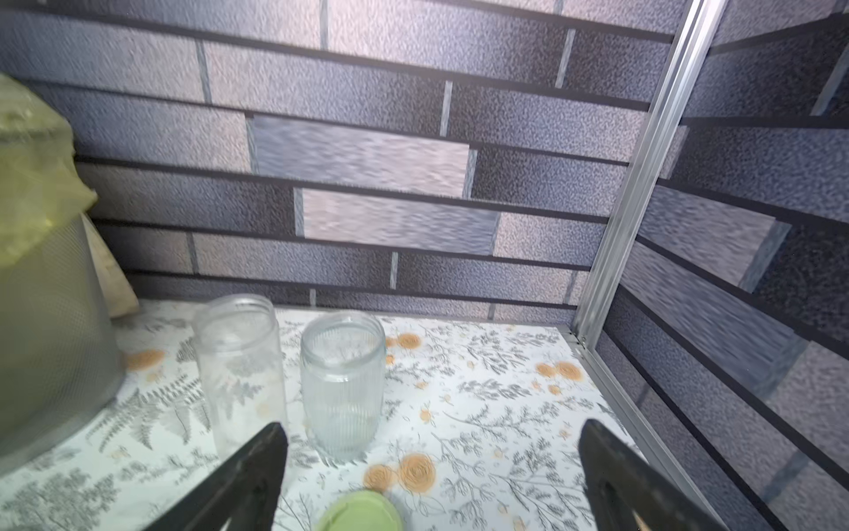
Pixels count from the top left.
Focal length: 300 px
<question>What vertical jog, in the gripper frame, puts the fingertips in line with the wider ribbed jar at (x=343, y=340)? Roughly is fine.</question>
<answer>11 cm down</answer>
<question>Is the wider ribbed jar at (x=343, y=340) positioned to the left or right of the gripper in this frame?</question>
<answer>Left</answer>
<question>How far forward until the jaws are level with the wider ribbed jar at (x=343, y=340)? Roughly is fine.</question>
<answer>17 cm</answer>
